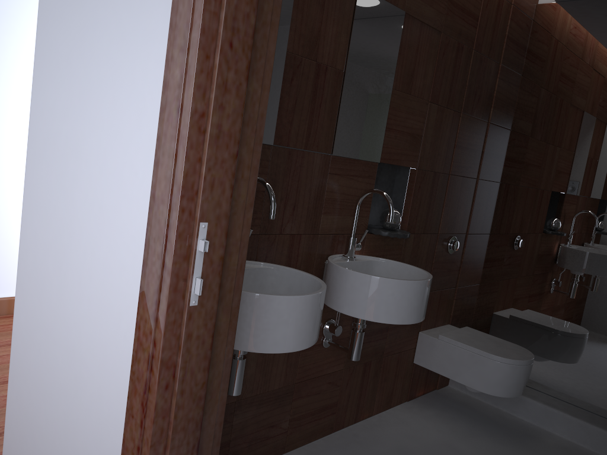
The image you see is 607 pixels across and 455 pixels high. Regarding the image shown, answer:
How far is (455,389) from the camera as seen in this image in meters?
3.19

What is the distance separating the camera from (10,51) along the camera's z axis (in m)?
3.01

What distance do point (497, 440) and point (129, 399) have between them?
2.29m

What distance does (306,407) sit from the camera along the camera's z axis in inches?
89.4

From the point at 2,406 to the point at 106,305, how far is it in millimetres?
1602

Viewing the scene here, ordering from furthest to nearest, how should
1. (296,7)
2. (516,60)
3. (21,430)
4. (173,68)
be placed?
(516,60)
(296,7)
(21,430)
(173,68)

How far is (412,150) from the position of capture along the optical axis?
246 cm

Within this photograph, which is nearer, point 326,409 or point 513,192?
point 326,409

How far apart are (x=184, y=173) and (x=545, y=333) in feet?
9.12

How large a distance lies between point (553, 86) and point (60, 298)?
2.81 m

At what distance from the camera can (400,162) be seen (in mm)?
2404

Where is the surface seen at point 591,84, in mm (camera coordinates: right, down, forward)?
(1557, -773, 2838)

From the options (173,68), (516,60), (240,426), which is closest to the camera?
(173,68)

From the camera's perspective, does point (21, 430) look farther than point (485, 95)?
No

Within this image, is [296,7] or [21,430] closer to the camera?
[21,430]

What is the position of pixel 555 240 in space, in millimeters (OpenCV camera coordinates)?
(1421, 75, 2961)

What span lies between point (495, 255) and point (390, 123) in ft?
4.44

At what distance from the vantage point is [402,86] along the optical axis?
230 centimetres

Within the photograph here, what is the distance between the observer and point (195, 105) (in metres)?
0.79

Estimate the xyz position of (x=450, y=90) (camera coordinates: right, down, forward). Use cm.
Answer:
(73, -67, 259)

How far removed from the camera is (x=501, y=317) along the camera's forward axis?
10.4 ft

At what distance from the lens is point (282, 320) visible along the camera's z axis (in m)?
1.45

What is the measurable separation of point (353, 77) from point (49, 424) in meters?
1.55
